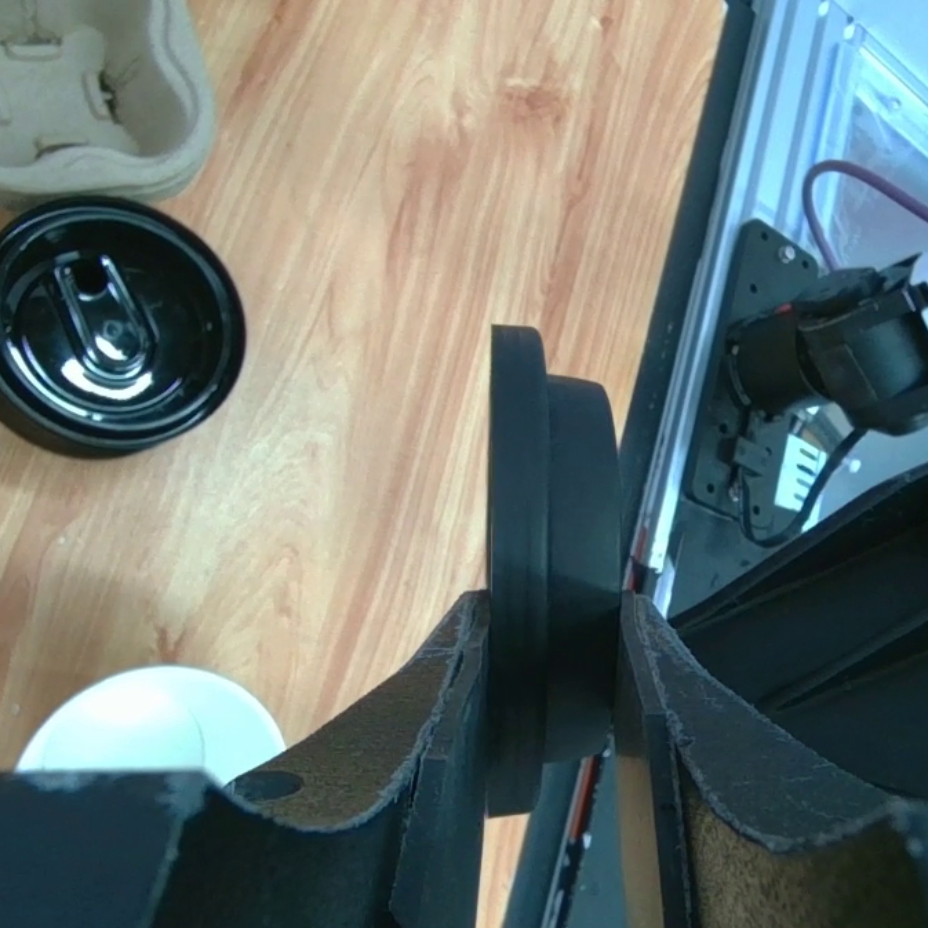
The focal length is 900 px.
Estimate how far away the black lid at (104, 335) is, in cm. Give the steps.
Physical size ≈ 9.1 cm
Edges: (104, 197), (104, 455)
Size in pixels = 455 - 197 = 258 px
Distance = focal length * physical size / size in pixels = 900 * 9.1 / 258 = 31.7 cm
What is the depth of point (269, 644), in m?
0.41
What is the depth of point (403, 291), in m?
0.46
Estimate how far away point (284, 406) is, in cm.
42.4
